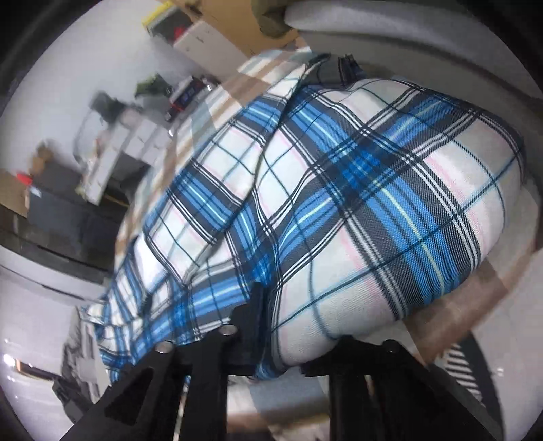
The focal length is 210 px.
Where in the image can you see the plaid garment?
(356, 203)

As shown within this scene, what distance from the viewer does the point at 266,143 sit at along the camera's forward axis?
15.9 centimetres

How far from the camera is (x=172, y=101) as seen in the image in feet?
3.20

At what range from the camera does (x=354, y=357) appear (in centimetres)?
6.1

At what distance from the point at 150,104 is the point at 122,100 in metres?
0.30

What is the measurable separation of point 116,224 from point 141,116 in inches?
39.99

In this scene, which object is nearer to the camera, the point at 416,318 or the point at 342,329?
the point at 342,329

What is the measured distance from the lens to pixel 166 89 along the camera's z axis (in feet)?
4.01

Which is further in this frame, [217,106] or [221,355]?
[217,106]

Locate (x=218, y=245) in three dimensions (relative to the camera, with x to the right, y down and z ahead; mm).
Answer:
(-51, 10, 175)

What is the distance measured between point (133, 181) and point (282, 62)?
1.91 meters

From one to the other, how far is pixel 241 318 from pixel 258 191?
0.325 feet

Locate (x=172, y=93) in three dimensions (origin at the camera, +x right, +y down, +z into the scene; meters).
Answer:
(-0.851, -1.144, 1.250)

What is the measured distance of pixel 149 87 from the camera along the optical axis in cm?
109.5

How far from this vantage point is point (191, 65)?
1.04 meters

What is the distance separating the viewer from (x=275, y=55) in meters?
0.36

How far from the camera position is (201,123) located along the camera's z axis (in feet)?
1.42

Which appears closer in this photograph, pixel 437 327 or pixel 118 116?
pixel 437 327
